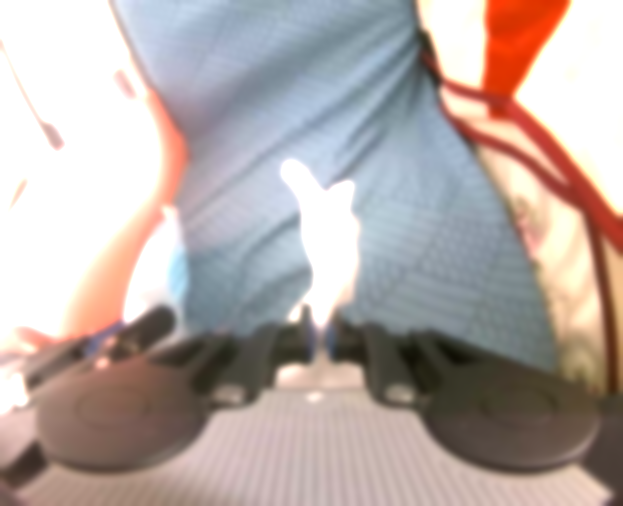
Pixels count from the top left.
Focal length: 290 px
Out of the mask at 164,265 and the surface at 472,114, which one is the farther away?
the surface at 472,114
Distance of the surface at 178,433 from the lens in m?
approx. 0.041 m
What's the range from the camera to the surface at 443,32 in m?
approx. 0.209 m
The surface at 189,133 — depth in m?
approx. 0.377 m
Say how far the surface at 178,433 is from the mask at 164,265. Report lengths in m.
approx. 0.152 m
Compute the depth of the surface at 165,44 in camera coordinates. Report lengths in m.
approx. 0.268 m
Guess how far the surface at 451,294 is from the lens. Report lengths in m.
approx. 0.201 m
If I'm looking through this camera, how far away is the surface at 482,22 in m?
approx. 0.153 m
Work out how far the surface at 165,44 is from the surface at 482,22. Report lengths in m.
approx. 0.353 m
